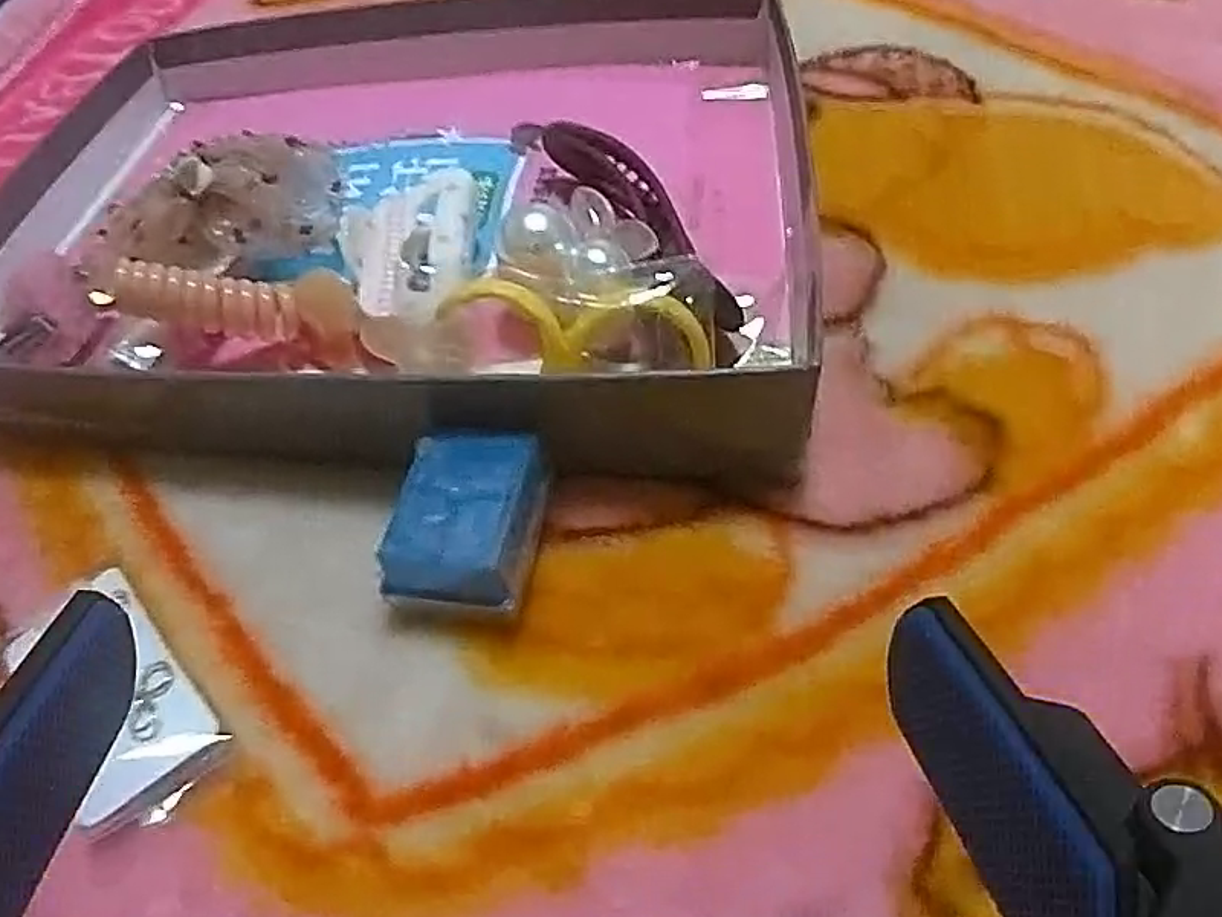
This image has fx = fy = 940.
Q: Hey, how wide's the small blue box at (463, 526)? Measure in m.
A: 0.034 meters
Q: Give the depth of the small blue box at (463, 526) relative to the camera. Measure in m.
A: It's roughly 0.207 meters from the lens.
